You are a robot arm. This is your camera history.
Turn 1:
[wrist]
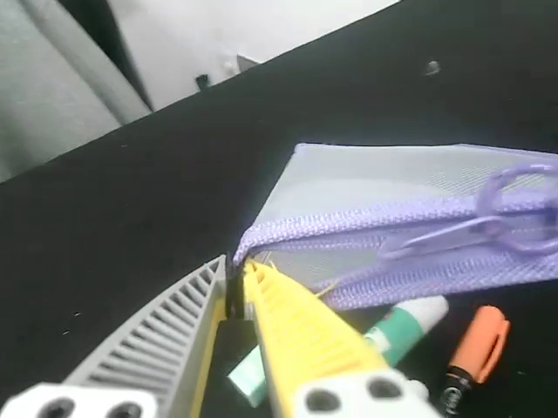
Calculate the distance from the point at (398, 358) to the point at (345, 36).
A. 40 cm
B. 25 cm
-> A
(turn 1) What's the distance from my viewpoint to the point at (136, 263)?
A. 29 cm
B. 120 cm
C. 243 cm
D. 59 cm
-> A
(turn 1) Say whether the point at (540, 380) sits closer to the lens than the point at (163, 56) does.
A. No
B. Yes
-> B
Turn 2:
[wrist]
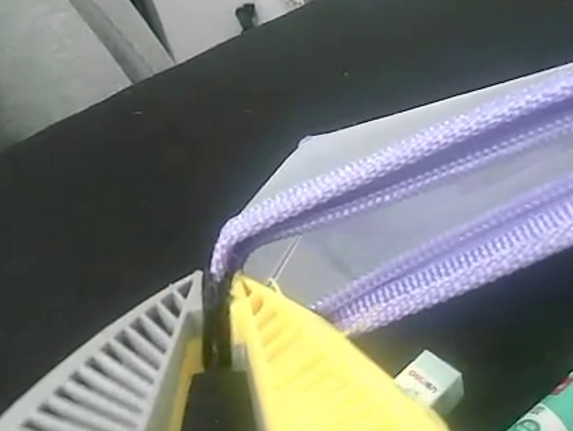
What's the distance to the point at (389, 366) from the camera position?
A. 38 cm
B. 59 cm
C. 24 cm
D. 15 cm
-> C
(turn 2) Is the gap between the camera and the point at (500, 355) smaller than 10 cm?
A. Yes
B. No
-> B
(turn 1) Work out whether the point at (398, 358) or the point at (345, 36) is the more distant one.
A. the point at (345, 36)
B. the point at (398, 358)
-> A
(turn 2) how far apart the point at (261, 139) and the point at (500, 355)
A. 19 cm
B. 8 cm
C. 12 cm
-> A
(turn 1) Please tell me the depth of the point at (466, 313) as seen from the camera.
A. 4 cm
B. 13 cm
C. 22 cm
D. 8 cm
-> C
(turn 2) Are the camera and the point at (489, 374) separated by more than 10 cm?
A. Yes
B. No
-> A
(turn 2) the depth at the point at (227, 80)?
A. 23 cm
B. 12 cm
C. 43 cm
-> C
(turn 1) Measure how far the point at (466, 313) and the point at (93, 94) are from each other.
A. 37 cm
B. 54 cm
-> B
